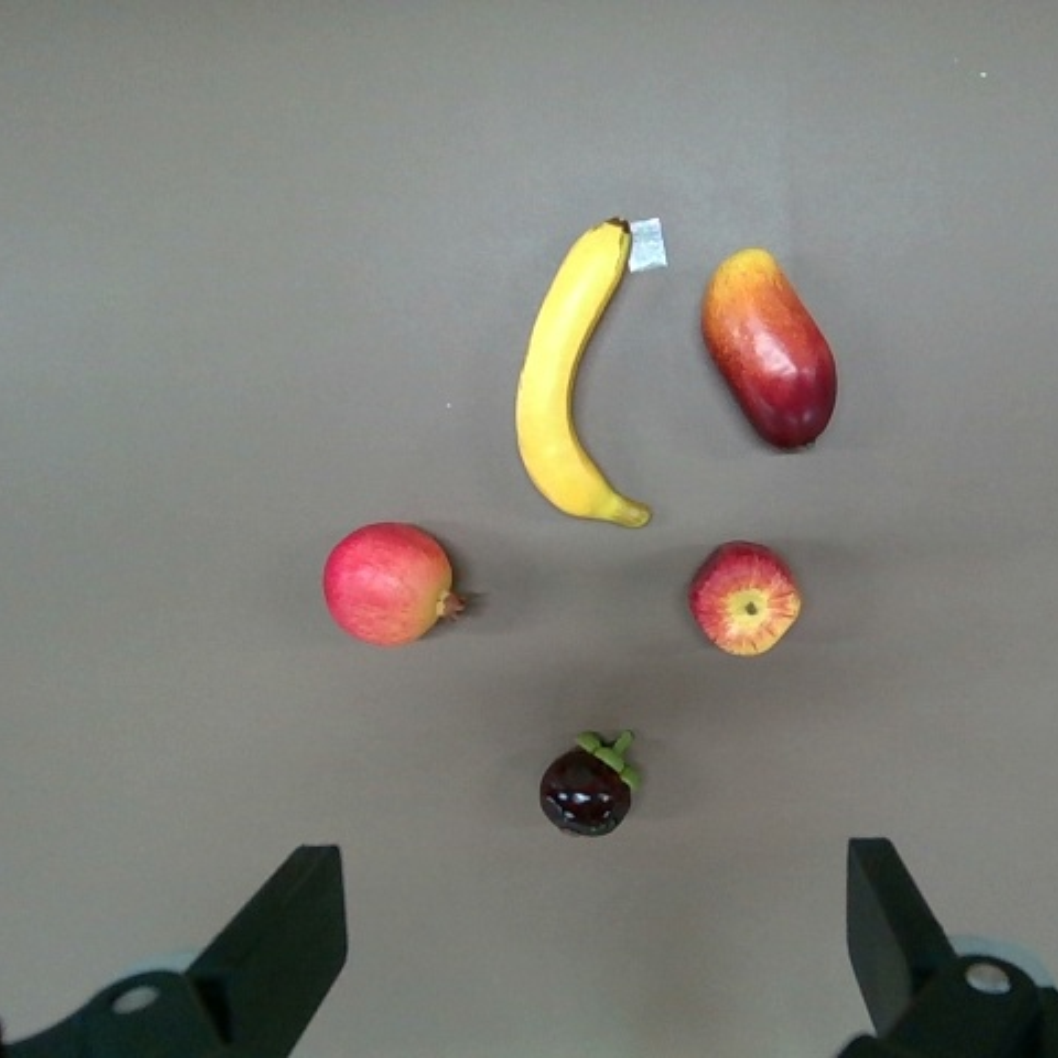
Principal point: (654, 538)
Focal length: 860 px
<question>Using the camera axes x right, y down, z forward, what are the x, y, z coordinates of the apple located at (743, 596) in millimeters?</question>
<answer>(53, 35, 515)</answer>
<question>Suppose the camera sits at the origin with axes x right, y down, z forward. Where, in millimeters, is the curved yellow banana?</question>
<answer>(-61, -48, 530)</answer>
